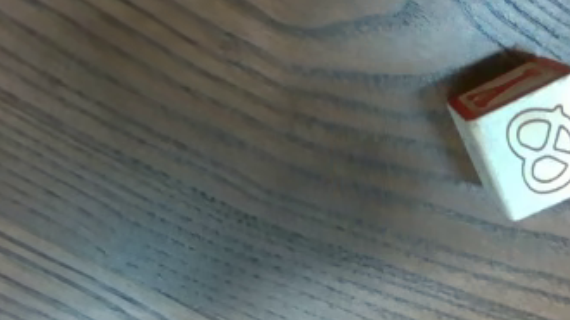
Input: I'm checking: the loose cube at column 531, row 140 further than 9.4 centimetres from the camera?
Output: Yes
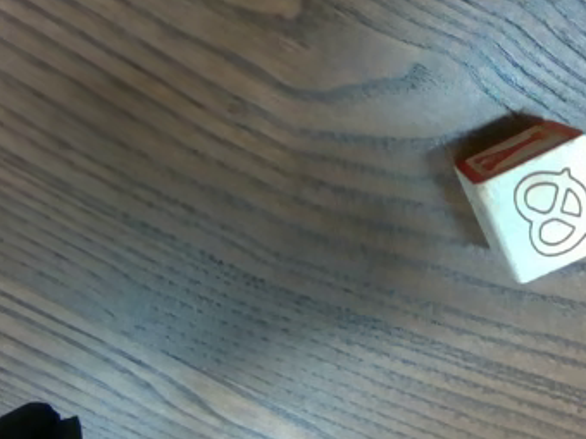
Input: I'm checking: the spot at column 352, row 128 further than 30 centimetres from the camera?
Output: No
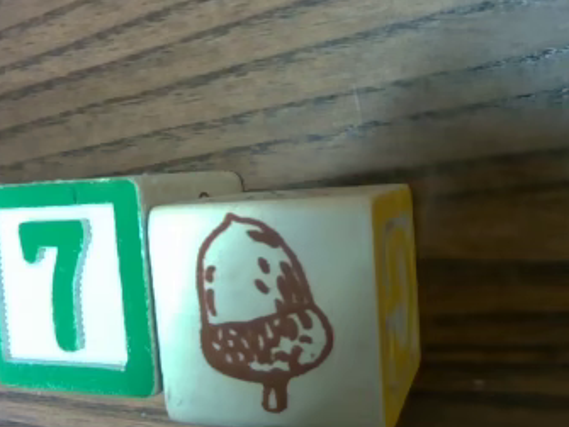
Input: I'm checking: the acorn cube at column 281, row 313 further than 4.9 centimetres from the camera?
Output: Yes
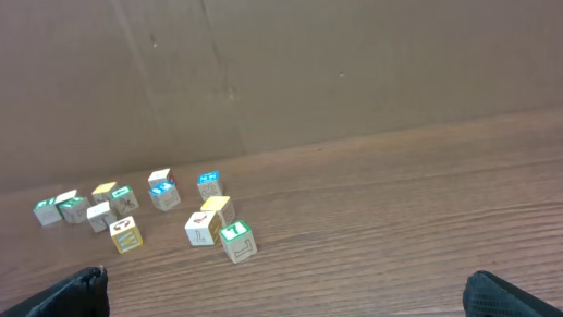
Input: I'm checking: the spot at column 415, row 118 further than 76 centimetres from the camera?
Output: No
